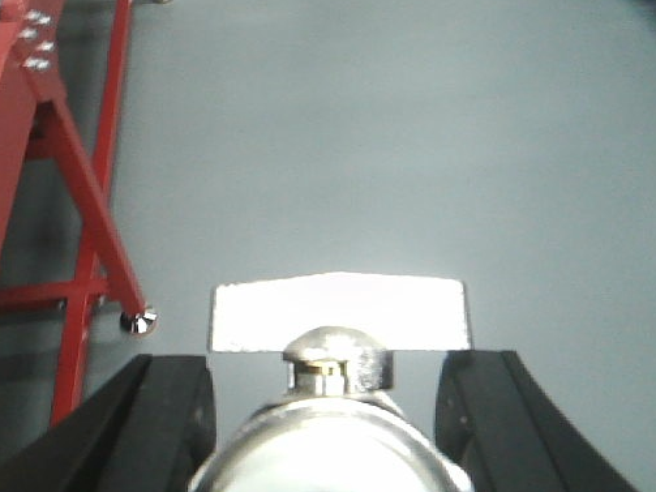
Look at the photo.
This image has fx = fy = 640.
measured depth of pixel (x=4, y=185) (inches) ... 28
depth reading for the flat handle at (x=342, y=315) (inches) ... 5
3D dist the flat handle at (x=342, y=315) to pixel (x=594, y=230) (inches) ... 59
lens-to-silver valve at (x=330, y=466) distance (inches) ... 4
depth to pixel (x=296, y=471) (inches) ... 4
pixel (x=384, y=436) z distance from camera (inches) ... 4
